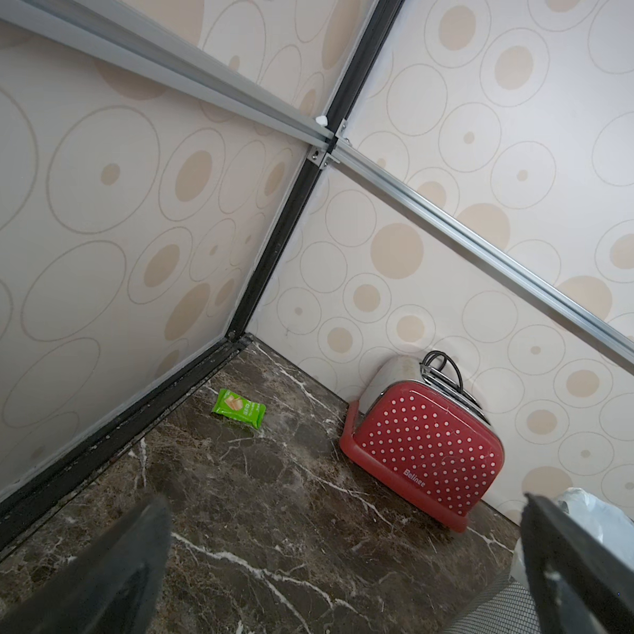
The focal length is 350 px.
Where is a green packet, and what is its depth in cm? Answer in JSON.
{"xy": [233, 406], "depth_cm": 59.1}
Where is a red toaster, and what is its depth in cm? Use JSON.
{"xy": [420, 437], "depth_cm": 61.7}
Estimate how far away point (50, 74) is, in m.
0.21
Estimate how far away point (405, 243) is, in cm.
70.4
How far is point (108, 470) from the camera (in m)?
0.42
